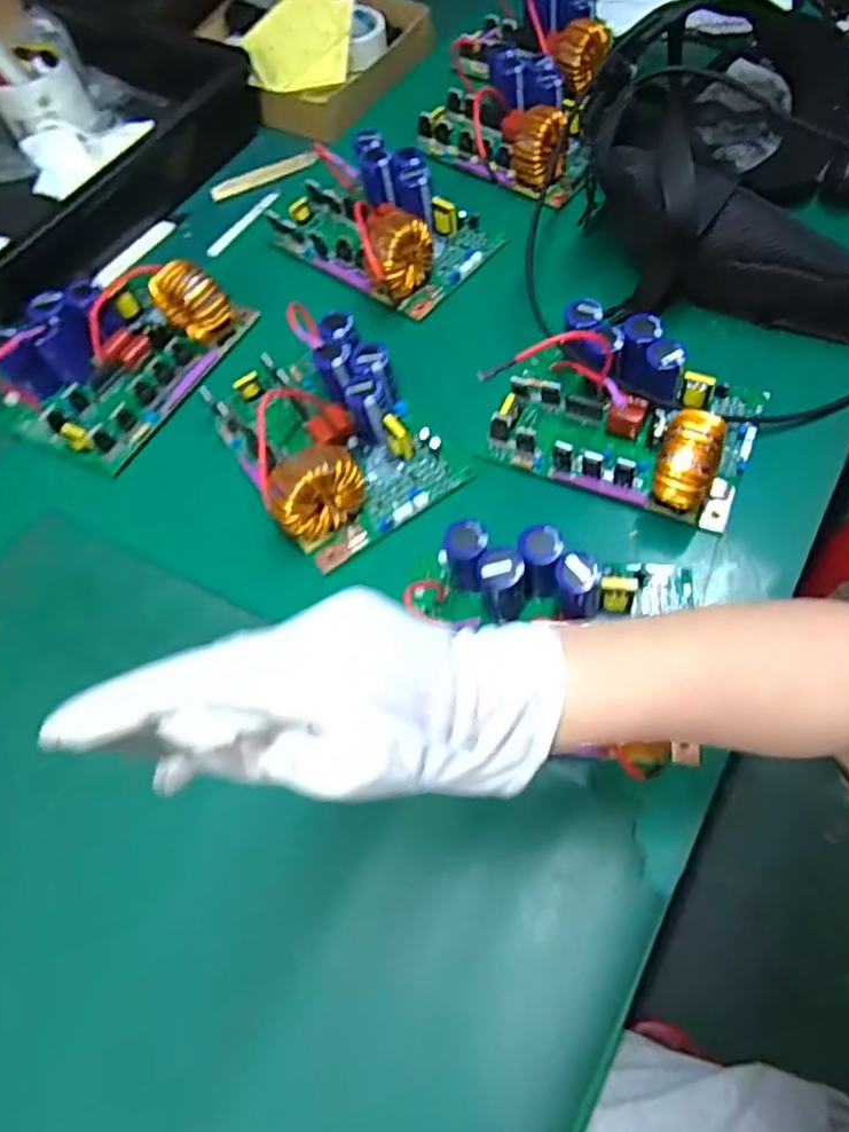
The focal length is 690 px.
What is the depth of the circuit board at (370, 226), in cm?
63.4
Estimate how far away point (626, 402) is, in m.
0.489
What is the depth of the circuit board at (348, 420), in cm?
52.2
